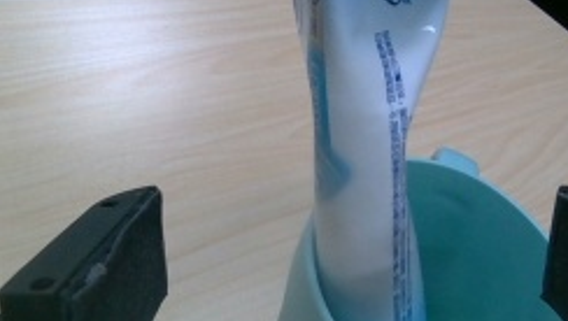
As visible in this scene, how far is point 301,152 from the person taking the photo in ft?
0.988

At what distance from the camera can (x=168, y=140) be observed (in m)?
0.281

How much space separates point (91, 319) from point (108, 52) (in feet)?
0.903

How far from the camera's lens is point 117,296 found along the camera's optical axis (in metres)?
0.077

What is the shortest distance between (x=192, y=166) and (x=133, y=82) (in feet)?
0.231

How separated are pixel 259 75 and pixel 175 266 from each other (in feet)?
0.509

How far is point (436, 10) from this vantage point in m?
0.099

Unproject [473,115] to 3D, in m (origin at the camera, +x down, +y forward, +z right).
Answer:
(-0.034, 0.374, 0.142)

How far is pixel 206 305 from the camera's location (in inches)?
8.72

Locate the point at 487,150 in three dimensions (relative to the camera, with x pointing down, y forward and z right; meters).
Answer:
(-0.007, 0.350, 0.144)

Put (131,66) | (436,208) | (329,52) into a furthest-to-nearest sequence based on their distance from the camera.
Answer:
(131,66) > (436,208) > (329,52)

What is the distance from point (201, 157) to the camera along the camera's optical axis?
0.280 m

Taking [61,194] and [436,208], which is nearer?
[436,208]

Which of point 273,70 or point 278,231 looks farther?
point 273,70

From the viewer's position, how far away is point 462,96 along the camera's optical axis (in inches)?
15.25

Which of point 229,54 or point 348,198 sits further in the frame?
point 229,54

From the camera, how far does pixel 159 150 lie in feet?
0.903

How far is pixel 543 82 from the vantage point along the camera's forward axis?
17.17 inches

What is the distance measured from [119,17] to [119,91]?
73mm

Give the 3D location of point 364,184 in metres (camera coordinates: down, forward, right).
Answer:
(0.005, 0.103, 0.016)

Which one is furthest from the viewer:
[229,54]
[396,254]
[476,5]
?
[476,5]

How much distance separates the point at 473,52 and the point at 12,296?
0.440m
